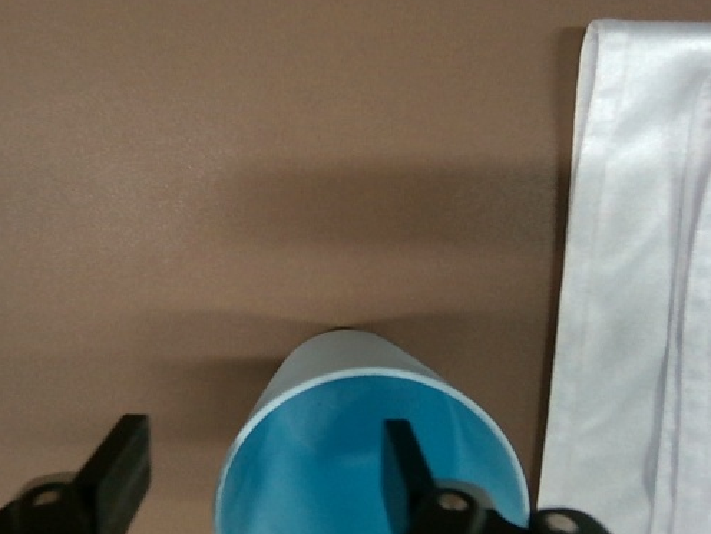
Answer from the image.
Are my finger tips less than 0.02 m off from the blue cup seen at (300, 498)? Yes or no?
No

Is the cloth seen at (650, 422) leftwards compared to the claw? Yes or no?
No

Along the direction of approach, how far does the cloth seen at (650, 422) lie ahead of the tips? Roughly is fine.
0.05 m

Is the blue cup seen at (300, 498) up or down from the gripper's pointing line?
Down

